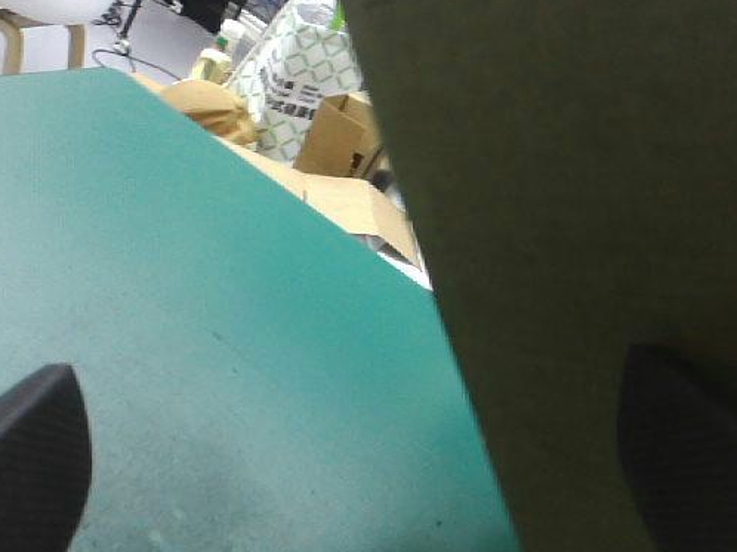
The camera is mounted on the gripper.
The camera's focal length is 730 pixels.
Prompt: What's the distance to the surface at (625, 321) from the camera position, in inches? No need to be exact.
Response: 5

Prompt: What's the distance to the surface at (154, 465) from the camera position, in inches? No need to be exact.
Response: 18

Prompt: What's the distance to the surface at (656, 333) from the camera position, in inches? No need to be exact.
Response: 5

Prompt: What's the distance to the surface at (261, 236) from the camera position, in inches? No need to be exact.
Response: 30

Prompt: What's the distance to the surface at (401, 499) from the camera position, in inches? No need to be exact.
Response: 22

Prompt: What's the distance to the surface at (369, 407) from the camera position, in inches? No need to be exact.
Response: 24

